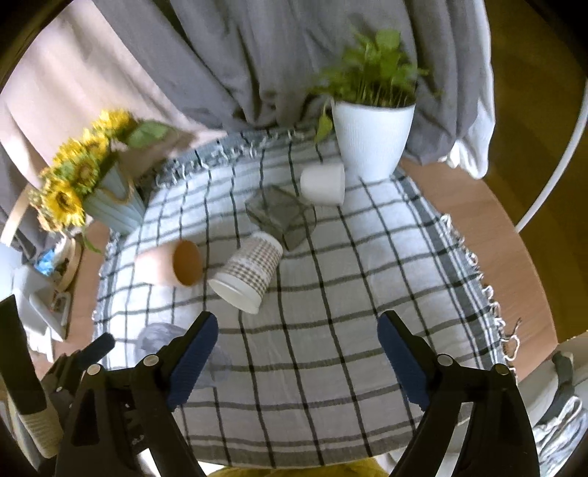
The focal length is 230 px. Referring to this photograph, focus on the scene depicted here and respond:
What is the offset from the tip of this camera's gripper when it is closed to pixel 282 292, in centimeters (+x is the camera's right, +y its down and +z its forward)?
(-1.8, 2.1, 17.1)

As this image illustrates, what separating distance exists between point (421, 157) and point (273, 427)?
505mm

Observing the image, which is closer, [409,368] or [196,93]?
[409,368]

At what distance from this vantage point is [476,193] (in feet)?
1.04

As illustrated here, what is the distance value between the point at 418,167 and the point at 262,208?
30.9 centimetres

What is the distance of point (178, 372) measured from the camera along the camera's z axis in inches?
2.58

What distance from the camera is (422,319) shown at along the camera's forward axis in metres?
0.24

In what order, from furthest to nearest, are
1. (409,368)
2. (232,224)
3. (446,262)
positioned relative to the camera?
(232,224) > (446,262) > (409,368)

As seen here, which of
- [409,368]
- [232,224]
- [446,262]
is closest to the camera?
[409,368]

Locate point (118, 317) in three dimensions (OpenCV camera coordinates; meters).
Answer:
(-0.324, 0.123, 0.309)

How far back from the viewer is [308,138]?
42.9 cm

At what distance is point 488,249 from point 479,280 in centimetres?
6.3

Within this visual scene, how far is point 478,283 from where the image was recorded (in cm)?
24.0

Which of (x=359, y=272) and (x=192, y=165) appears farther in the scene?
(x=192, y=165)

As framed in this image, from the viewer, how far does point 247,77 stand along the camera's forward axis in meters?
0.30

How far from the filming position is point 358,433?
18.7cm

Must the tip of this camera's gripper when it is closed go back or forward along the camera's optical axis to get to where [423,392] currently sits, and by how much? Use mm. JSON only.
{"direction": "back", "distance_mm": 71}

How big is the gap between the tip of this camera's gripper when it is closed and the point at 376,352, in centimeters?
16.5

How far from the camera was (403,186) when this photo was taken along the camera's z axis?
345 mm

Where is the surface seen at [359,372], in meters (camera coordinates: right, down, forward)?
(0.074, 0.142, 0.227)

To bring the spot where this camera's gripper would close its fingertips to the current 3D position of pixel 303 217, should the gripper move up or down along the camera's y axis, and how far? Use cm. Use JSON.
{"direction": "up", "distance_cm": 8.5}

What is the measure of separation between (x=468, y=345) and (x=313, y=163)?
0.41 metres

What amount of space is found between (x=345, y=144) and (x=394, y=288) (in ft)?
0.78

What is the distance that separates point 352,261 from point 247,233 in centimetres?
16.9

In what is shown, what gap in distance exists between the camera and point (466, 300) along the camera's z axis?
9.24 inches

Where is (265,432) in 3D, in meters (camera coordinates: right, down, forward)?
(-0.036, 0.221, 0.208)

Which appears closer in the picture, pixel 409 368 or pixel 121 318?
pixel 409 368
